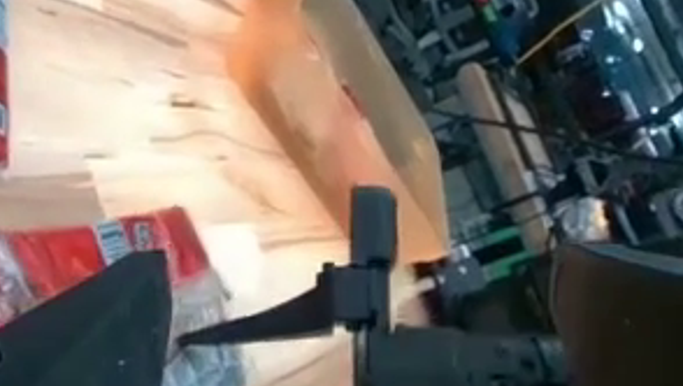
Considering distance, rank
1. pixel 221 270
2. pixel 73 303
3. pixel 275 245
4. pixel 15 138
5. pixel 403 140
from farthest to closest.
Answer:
1. pixel 403 140
2. pixel 275 245
3. pixel 221 270
4. pixel 15 138
5. pixel 73 303

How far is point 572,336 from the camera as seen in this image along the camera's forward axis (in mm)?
103

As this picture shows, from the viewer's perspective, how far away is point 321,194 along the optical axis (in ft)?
2.016

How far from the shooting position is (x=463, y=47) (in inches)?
142.58

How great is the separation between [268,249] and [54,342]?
1.396 ft

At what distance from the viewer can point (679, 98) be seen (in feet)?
11.221

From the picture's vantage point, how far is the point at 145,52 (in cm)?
44.7

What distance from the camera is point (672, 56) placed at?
11.165 feet

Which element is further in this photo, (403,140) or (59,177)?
(403,140)

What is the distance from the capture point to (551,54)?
3460 millimetres

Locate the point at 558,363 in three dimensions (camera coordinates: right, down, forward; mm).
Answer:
(79, 62, 286)

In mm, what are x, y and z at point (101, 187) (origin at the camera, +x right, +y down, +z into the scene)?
(-117, -3, 358)

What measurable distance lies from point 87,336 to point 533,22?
11.740 feet

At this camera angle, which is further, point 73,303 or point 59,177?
point 59,177

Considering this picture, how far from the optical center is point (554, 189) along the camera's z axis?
2083mm

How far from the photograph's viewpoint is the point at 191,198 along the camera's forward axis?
433mm

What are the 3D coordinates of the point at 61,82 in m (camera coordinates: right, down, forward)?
(-0.138, -0.054, 0.358)

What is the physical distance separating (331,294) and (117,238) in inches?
4.08

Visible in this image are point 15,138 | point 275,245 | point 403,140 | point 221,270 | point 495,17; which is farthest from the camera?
point 495,17

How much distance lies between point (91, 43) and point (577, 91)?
332.1 cm

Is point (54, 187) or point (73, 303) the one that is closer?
point (73, 303)

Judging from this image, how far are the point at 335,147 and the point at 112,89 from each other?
0.223 m
